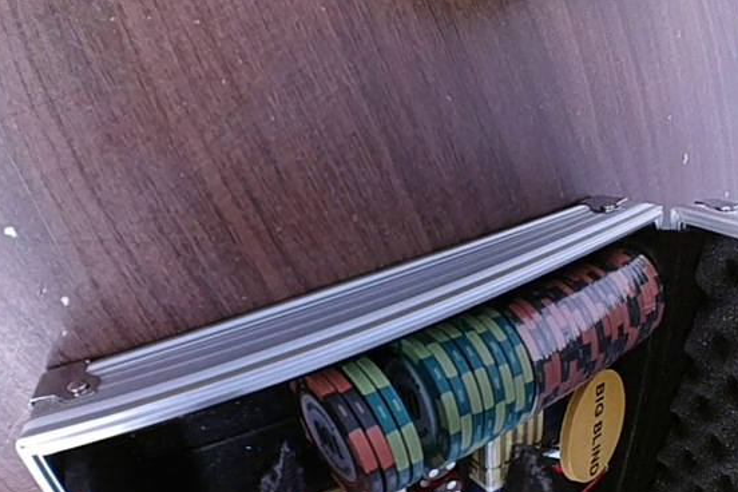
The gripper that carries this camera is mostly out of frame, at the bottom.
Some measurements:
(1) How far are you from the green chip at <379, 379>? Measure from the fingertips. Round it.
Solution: Roughly 0.02 m.
